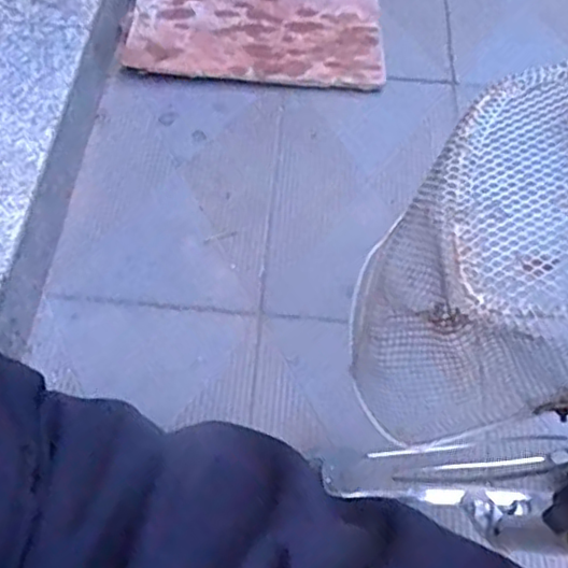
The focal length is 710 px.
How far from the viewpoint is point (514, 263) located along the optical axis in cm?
37.2

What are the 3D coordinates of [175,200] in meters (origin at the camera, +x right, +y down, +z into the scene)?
(-0.165, -0.127, 1.072)

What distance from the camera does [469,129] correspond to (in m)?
0.411

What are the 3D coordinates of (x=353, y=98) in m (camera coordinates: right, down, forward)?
(0.117, -0.314, 1.185)

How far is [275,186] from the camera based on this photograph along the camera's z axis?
1090 mm

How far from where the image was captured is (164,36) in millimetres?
1218

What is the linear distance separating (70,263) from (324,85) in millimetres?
520

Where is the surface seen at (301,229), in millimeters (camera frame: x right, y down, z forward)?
(26, -81, 1054)

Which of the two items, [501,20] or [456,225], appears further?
[501,20]

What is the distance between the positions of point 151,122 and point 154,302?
33.8 centimetres

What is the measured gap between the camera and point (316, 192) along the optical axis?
1086mm

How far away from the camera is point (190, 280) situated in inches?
39.41

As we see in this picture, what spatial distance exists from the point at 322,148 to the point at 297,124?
64 millimetres

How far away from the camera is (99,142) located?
112.7 cm

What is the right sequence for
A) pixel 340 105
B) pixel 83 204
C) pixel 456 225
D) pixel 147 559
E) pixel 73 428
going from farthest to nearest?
pixel 340 105 > pixel 83 204 > pixel 456 225 > pixel 73 428 > pixel 147 559

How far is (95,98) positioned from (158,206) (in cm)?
24.4

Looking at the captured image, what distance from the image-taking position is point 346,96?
118.6cm

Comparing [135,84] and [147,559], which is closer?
[147,559]

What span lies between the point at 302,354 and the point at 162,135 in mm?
444

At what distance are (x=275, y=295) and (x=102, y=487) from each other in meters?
0.777

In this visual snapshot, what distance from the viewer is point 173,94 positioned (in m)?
1.176

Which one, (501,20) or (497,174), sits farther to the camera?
(501,20)

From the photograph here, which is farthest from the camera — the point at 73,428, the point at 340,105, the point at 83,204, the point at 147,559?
the point at 340,105
